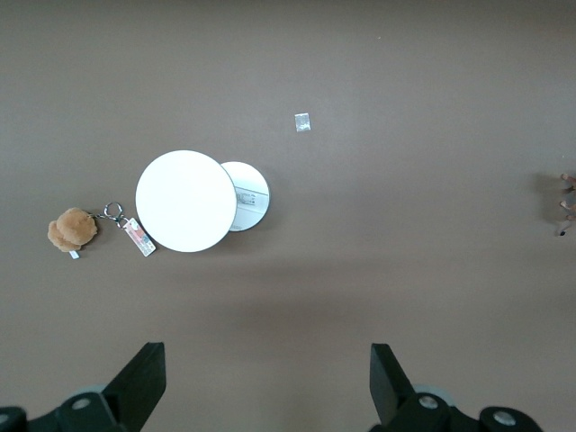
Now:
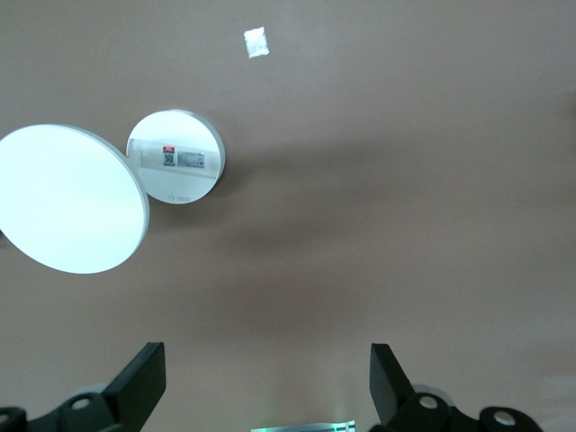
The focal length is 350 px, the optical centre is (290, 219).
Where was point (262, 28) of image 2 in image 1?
[307, 113]
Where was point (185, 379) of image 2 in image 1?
[207, 395]
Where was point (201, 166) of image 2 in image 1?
[253, 204]
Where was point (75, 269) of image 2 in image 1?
[178, 248]
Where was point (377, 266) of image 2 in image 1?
[383, 301]
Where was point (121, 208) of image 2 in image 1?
[219, 207]
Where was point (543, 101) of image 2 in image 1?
[509, 178]
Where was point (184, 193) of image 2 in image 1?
[237, 223]
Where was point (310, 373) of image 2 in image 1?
[320, 400]
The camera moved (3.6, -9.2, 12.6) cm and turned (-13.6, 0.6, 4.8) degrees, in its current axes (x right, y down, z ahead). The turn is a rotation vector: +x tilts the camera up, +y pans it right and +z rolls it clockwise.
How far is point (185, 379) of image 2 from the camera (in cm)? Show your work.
In image 1: (207, 395)
Lens distortion: small
Without the rotation = (207, 395) rotated by (13.6, -0.6, -4.8) degrees = (221, 307)
Disparity in y = 307 − 379 = -72 px
Pixels from centre = 307 − 219 = 88 px
Depth = (focal length × move down − pixels from centre × move ahead) ÷ disparity = (350 × (-9.2) − 88 × 12.6) ÷ (-72) = (-3220 − 1108.8) ÷ (-72) = -4328.8 ÷ (-72) = 60.1 cm
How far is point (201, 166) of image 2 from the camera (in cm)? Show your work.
In image 1: (253, 204)
Lens distortion: small
Without the rotation = (253, 204) rotated by (13.6, -0.6, -4.8) degrees = (243, 122)
Disparity in y = 122 − 166 = -44 px
Pixels from centre = 122 − 219 = -97 px
Depth = (focal length × move down − pixels from centre × move ahead) ÷ disparity = (350 × (-9.2) − (-97) × 12.6) ÷ (-44) = (-3220 − (-1222.2)) ÷ (-44) = -1997.8 ÷ (-44) = 45.4 cm
